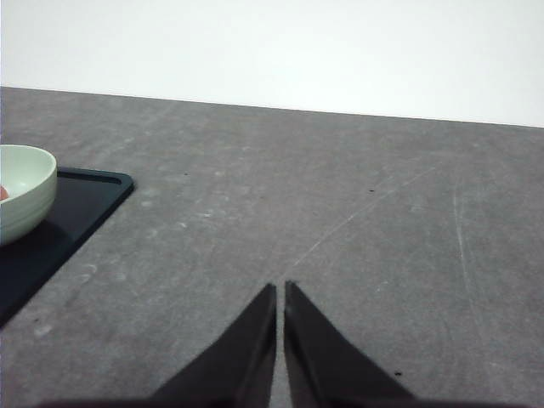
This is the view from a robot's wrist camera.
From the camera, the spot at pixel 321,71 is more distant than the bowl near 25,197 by 15 inches.
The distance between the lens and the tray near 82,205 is 15 inches.
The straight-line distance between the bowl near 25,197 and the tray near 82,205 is 4 inches.
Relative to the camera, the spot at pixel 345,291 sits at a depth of 12 inches.
